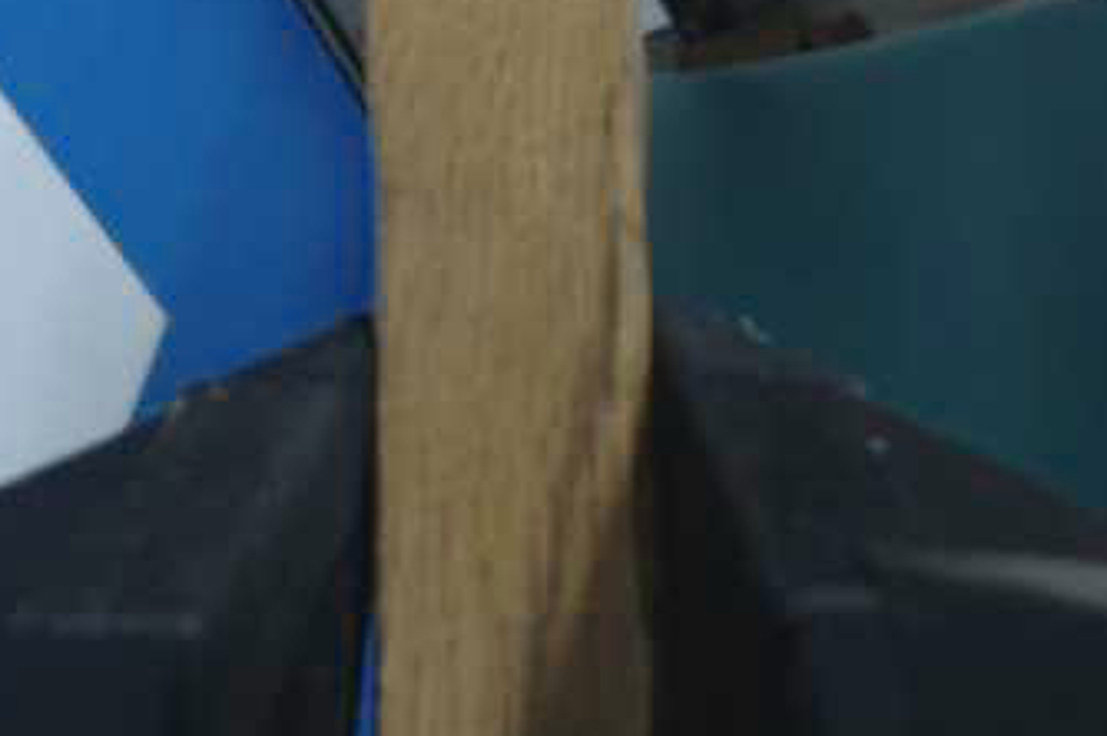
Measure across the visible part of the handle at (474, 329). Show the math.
Actual size ≈ 1.8 cm
Edge pixels: (375, 331), (647, 328)
Apparent size = √((647 − 375)² + (331 − 328)²) = 272 px
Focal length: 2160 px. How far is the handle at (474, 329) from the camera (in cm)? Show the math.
Depth = focal length × actual size ÷ apparent size = 2160 × 1.8 ÷ 272 = 14.3 cm
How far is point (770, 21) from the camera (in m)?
2.135
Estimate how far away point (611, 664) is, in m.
0.128
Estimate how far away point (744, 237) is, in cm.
61.6
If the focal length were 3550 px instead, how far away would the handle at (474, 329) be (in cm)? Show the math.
Depth = focal length × actual size ÷ apparent size = 3550 × 1.8 ÷ 272 = 23.5 cm
